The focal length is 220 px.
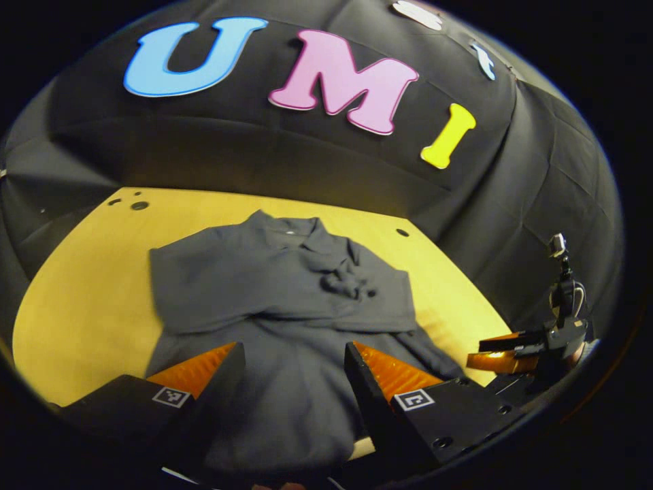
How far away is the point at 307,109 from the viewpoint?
0.446m

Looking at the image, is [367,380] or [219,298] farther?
[219,298]

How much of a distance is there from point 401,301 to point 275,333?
10.65 inches

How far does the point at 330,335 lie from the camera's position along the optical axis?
0.299m

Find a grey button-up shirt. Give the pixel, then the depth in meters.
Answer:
(278, 299), 0.324 meters

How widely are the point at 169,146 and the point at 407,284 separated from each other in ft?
2.406

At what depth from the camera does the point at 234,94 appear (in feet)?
1.178

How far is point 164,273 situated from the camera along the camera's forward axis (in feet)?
0.913

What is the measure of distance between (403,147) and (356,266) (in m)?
0.458

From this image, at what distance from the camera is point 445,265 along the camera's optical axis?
0.697 metres

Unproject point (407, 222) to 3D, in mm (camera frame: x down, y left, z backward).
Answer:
(-106, -342, -874)

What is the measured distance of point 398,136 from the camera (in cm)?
56.2

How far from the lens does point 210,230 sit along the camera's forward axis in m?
0.418

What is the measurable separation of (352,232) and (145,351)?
0.592 metres

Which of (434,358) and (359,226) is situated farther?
(359,226)

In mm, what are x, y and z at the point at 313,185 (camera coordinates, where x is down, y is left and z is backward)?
(-210, 38, -654)

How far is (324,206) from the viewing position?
722 mm

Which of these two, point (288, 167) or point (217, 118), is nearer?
point (217, 118)
